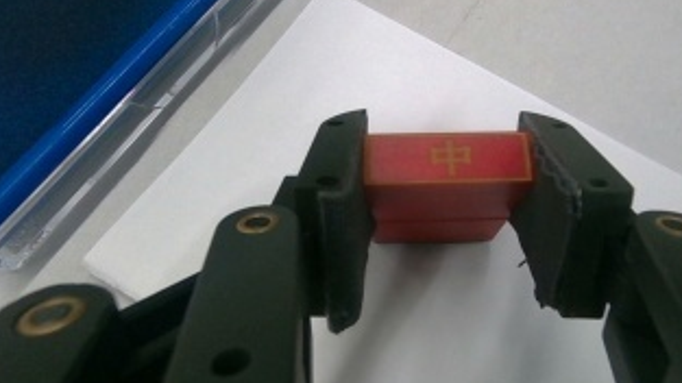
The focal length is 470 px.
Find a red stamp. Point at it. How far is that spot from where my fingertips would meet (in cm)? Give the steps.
Where the fingertips would meet: pixel (430, 177), depth ≈ 10.8 cm
Red stamp: pixel (445, 186), depth ≈ 8.0 cm
Forward = object depth - fingertip depth = 8.0 - 10.8 = -2.8 cm
Right of the fingertips ≈ 0.1 cm
Down from the fingertips ≈ 0.3 cm
Distance = √(forward² + right² + down²) = √((-2.8)² + 0.1² + 0.3²) = 2.8 cm
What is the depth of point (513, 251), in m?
0.128
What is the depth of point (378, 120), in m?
0.138
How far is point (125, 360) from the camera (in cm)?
6.0
